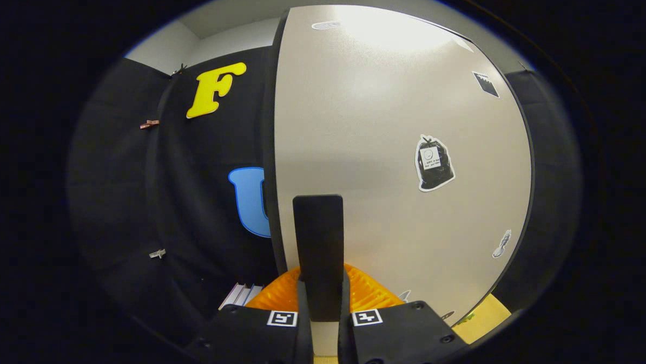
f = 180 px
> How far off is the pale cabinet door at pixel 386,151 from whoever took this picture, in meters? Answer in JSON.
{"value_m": 0.144}
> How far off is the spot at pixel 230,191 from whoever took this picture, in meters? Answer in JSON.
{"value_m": 0.584}
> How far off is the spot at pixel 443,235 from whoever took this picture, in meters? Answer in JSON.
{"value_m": 0.151}
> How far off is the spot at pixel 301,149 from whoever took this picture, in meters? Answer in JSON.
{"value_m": 0.146}
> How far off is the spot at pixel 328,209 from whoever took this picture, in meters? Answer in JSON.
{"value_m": 0.113}
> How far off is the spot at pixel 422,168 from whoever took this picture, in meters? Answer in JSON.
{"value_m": 0.144}
